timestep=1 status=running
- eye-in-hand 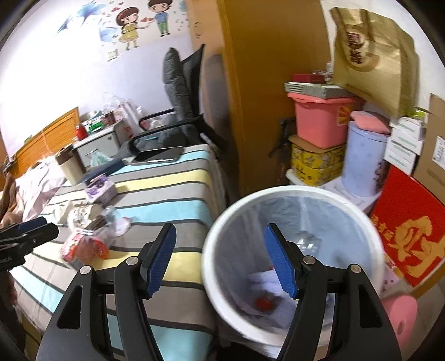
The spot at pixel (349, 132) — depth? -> It's 45.3 centimetres away.
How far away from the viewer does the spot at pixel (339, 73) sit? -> Roughly 37.4 centimetres from the viewpoint.
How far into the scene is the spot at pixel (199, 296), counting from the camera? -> Somewhere near 15.4 centimetres.
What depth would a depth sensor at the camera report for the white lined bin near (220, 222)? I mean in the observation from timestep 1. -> That's 22.8 centimetres.
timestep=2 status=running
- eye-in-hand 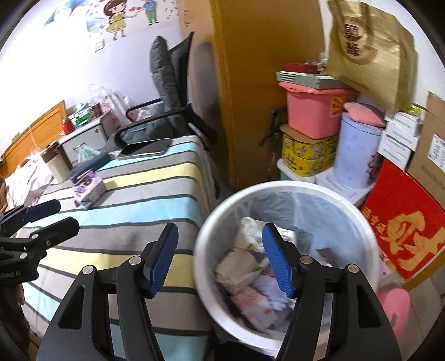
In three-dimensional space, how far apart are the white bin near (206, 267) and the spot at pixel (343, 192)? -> I get 56.6 centimetres.
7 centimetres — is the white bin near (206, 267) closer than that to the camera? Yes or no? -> no
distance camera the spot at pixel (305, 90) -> Estimated at 43.7 centimetres.
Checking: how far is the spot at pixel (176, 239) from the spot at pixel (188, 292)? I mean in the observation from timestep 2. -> It's about 8.7 centimetres.
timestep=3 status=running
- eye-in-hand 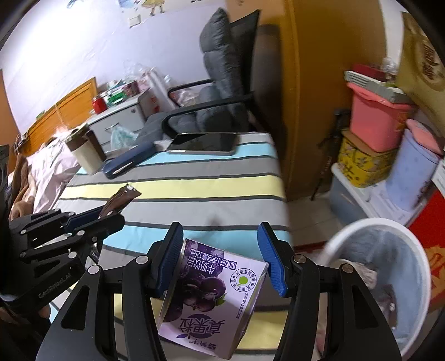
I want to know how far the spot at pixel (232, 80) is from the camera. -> About 41.5 centimetres.
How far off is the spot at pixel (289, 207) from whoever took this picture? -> Roughly 79.1 centimetres from the viewpoint.
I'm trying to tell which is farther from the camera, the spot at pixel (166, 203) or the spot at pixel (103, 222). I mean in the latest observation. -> The spot at pixel (166, 203), by depth.
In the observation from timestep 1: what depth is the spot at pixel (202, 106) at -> Maybe 117.6 centimetres.
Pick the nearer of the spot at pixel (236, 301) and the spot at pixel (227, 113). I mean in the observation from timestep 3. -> the spot at pixel (236, 301)
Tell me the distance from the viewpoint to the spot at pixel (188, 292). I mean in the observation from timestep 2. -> 15.4 centimetres from the camera.
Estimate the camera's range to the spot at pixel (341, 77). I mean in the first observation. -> Estimated at 37.1 centimetres.
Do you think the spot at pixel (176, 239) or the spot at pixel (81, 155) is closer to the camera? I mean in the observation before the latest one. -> Should be the spot at pixel (176, 239).
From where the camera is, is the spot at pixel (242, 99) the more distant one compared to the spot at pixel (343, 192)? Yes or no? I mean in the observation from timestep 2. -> yes
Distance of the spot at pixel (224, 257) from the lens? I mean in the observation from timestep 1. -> It's about 21.5 centimetres away.
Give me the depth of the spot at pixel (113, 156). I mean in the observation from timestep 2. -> 44.6 centimetres, roughly.
